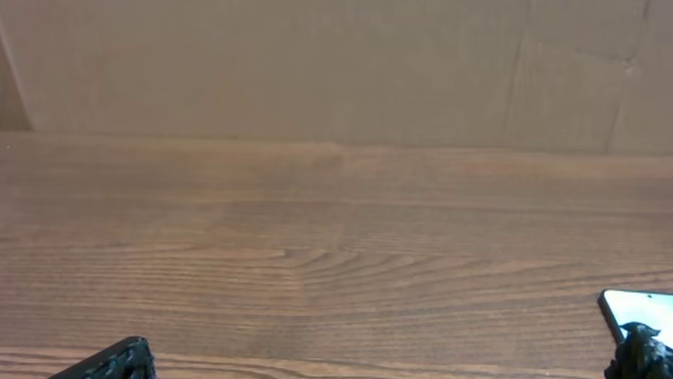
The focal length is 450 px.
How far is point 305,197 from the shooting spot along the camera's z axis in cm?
49.3

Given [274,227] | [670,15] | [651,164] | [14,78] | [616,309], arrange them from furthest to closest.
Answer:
1. [14,78]
2. [651,164]
3. [670,15]
4. [274,227]
5. [616,309]

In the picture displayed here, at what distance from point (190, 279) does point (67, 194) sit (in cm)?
22.7

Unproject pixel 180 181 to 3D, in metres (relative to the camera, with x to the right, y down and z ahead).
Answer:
(-0.179, -0.008, 0.530)

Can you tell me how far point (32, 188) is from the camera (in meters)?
0.519

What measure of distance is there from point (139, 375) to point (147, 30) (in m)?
0.589

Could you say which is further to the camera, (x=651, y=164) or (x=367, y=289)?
(x=651, y=164)

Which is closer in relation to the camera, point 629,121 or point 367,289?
point 367,289

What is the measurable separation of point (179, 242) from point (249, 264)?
0.079 m

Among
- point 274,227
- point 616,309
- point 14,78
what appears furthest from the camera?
point 14,78

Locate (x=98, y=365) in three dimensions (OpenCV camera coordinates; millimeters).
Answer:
(-40, 30, 77)

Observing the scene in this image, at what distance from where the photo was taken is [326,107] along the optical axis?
0.610 m

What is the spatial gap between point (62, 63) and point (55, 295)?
38.7 cm

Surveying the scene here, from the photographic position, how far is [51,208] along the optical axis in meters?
0.482

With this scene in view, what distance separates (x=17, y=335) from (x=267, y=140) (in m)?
0.372

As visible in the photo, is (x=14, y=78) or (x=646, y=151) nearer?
(x=646, y=151)

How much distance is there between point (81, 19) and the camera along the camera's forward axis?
0.593 m

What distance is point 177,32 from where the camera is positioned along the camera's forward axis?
23.09 inches

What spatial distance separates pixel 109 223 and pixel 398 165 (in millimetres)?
326

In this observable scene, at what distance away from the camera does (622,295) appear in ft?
1.099

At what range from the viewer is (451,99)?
1.923ft

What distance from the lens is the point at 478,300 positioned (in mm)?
344

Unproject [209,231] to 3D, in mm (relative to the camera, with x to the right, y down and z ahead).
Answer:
(-121, 40, 437)
